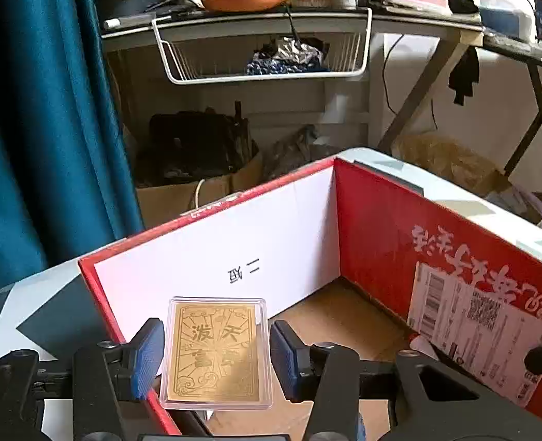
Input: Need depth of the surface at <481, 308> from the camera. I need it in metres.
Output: 0.246
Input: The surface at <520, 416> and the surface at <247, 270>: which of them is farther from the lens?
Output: surface at <247, 270>
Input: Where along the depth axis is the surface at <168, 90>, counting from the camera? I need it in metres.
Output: 1.123
